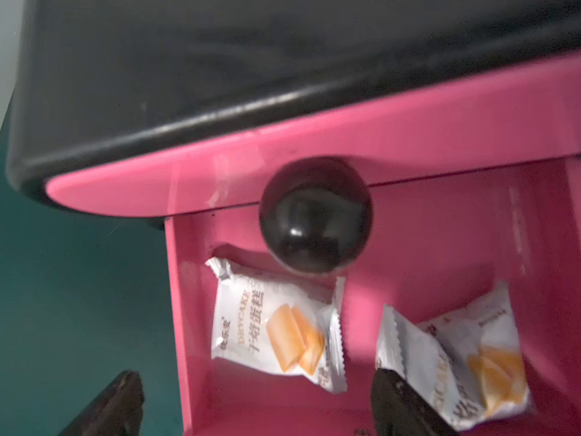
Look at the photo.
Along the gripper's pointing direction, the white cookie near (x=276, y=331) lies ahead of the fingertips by 1.7 inches.
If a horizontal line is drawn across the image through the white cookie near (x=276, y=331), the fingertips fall below it.
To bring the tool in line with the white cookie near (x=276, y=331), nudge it right.
